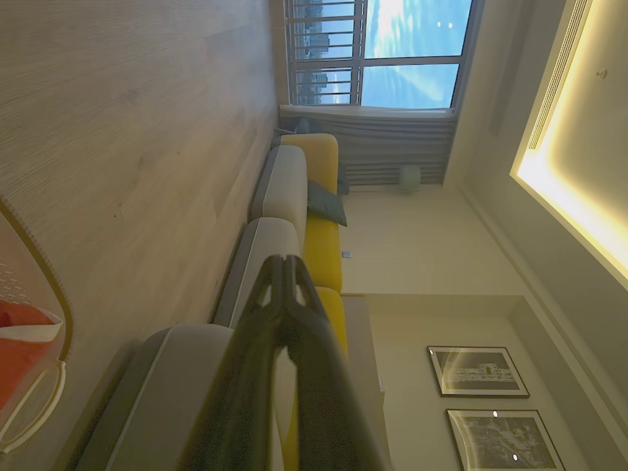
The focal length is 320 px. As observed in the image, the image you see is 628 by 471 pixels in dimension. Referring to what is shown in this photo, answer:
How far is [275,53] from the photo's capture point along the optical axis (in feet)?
11.06

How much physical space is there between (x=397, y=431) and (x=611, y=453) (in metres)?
1.28

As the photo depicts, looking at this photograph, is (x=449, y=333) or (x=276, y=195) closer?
(x=276, y=195)

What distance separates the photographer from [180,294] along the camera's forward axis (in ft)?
3.67

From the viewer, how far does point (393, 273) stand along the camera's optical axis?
3009 millimetres

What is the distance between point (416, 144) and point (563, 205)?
5.537 ft

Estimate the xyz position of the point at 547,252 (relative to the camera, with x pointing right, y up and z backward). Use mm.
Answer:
(1997, -148, -2842)

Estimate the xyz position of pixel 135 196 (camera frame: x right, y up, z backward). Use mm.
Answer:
(-488, 106, -835)

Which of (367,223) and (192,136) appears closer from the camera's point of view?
(192,136)

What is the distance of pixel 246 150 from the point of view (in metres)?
2.14

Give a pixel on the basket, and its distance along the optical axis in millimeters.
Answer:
(42, 261), 372 millimeters

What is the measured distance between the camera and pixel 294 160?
2739mm

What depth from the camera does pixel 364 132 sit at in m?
3.88

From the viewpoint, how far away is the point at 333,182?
3.32 m

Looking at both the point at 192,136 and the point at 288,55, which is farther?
the point at 288,55

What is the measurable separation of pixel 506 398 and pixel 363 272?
142.9 cm

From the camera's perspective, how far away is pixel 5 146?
1.509 feet

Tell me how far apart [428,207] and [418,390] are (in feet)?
7.06
